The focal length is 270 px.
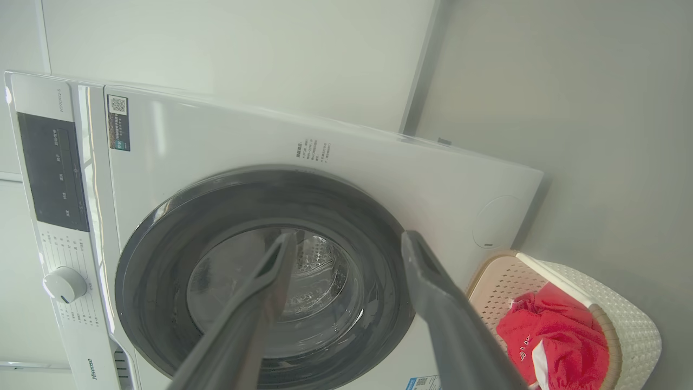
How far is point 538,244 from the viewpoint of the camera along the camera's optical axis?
0.518 m

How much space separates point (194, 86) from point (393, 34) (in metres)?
0.662

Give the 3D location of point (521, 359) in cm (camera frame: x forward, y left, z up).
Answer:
(43.2, -28.7, -23.5)

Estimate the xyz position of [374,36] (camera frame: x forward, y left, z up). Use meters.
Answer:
(0.873, -0.093, 0.590)

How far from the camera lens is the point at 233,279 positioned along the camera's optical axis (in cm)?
45.3

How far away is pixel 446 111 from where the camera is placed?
859mm

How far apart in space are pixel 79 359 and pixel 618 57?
3.510 feet

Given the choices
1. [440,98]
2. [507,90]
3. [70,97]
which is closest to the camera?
[70,97]

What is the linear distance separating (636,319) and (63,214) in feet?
2.573

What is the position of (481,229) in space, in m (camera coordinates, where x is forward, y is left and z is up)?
(0.504, -0.253, -0.025)

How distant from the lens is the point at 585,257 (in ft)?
1.422

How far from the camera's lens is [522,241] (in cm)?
54.9

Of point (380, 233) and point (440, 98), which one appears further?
point (440, 98)

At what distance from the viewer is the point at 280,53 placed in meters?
0.834

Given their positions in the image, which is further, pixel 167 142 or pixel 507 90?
pixel 507 90

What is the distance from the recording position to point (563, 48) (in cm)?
50.5

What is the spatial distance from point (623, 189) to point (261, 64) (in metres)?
0.926

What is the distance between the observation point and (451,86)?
842mm

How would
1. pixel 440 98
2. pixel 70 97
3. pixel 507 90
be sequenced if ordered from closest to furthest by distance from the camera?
1. pixel 70 97
2. pixel 507 90
3. pixel 440 98

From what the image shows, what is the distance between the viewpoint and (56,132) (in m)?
0.344

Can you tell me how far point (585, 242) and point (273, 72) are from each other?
0.907m

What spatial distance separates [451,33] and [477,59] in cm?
20.6

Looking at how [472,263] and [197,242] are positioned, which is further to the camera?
[472,263]
